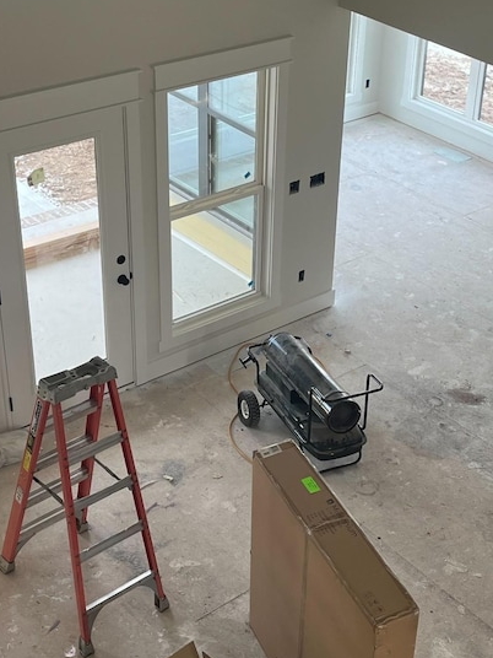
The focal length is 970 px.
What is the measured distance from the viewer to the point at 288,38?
606 centimetres

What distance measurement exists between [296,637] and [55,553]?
61.4 inches

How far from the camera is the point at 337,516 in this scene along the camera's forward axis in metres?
4.06

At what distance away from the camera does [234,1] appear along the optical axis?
18.8ft

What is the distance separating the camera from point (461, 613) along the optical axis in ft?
16.1

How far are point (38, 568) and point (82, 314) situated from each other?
1.64 m

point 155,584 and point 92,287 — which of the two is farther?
point 92,287

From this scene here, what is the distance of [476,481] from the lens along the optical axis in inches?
227

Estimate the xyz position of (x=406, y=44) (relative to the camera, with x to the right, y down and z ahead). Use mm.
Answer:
(1727, -3067, 10309)

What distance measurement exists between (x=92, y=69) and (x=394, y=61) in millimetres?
6008

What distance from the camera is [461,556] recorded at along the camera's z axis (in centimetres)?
525

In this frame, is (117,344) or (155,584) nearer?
(155,584)

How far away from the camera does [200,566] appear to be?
5.15 m

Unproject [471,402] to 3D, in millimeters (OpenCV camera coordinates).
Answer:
(1507, 489, 6430)

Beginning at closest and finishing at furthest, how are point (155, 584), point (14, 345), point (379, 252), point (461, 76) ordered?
1. point (155, 584)
2. point (14, 345)
3. point (379, 252)
4. point (461, 76)

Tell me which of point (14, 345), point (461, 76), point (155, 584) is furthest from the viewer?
point (461, 76)

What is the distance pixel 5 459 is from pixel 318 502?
2372 millimetres

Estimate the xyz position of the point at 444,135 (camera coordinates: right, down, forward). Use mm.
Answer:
(2159, -2107, 10413)

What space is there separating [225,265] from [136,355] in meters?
0.90

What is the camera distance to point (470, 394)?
21.3 feet

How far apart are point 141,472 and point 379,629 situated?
2508 millimetres

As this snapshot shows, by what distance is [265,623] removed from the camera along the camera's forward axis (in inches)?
181

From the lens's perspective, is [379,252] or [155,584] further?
[379,252]
